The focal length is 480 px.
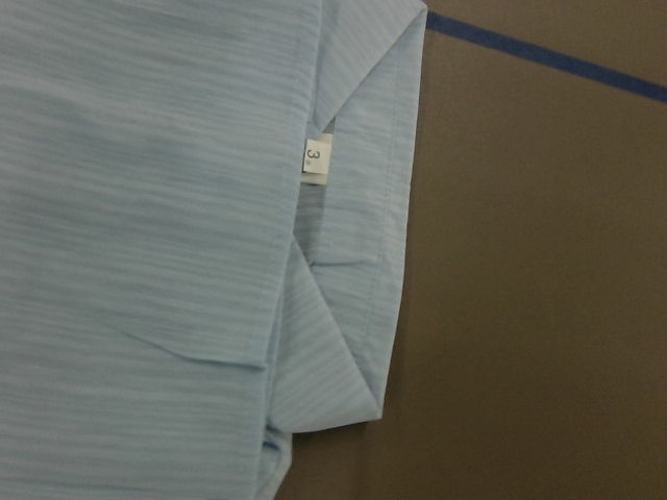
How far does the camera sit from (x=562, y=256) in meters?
0.240

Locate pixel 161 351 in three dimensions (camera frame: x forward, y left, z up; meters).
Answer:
(0.190, 0.068, -0.041)

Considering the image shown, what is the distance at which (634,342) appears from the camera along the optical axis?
24.1cm

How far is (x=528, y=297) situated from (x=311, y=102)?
0.458 ft

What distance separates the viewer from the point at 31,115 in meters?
0.194

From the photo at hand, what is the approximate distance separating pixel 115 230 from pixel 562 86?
0.760 feet

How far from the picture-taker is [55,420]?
18.0 cm

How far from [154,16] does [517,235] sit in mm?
196

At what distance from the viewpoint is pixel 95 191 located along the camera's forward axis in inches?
7.59

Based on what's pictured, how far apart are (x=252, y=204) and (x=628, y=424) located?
20.8cm

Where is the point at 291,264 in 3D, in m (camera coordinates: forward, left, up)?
(0.207, 0.019, -0.007)

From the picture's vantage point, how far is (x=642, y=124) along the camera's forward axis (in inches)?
10.27

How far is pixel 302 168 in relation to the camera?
0.218 meters

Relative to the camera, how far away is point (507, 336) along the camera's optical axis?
0.228 meters

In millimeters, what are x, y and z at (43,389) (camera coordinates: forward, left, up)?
(181, 110, -53)

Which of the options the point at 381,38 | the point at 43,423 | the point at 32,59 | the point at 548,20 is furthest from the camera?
the point at 548,20

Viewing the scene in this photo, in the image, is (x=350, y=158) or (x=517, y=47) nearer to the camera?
(x=350, y=158)

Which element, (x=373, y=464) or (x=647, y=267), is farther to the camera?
(x=647, y=267)

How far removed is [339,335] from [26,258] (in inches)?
5.00

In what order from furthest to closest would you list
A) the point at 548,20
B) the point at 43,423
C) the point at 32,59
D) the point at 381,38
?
the point at 548,20, the point at 381,38, the point at 32,59, the point at 43,423

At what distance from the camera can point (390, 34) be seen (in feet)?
0.778

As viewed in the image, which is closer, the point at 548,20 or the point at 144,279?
the point at 144,279

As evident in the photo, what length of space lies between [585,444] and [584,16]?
8.89 inches
